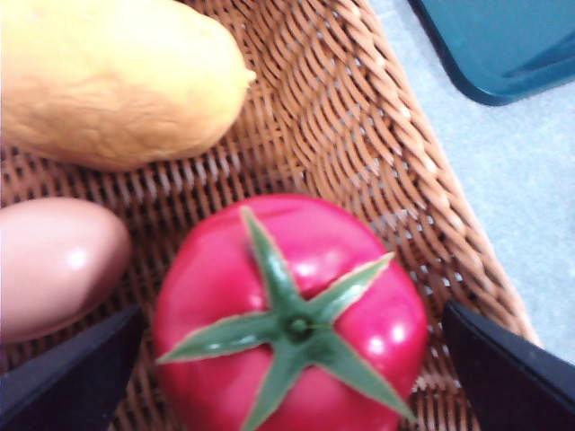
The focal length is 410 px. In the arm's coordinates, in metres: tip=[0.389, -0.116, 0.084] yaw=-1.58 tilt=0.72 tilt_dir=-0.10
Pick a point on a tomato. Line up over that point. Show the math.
Tomato: pixel (216, 287)
Where the gripper would land: (297, 313)
Gap right in the picture ~ -0.022 m
Gap up in the picture ~ 0.004 m
Picture right, in the arm's axes = (cos(yaw), sin(yaw)) = (cos(-1.58), sin(-1.58)) = (-0.009, -1.000)
Picture up, in the arm's axes = (-sin(yaw), cos(yaw)) = (1.000, -0.009)
Move = gap right * picture right + gap up * picture up = -0.022 * (-0.009, -1.000) + 0.004 * (1.000, -0.009) = (0.004, 0.022) m
New position = tip + move = (0.389, -0.116) + (0.004, 0.022) = (0.393, -0.094) m
Distance to move = sqrt(0.004**2 + 0.022**2) = 0.022 m
Lined up already (within 0.02 m)? 0.022 >= 0.02, so no
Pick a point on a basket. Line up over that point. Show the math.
Basket: pixel (332, 126)
Where the gripper would land: (297, 313)
Gap right in the picture ~ 0.016 m
Gap up in the picture ~ 0.077 m
Picture right, in the arm's axes = (cos(yaw), sin(yaw)) = (cos(-1.58), sin(-1.58)) = (-0.009, -1.000)
Picture up, in the arm's axes = (-sin(yaw), cos(yaw)) = (1.000, -0.009)
Move = gap right * picture right + gap up * picture up = 0.016 * (-0.009, -1.000) + 0.077 * (1.000, -0.009) = (0.077, -0.017) m
New position = tip + move = (0.389, -0.116) + (0.077, -0.017) = (0.466, -0.133) m
Distance to move = sqrt(0.077**2 + (-0.017)**2) = 0.079 m
Lined up already (within 0.02 m)? 0.079 >= 0.02, so no
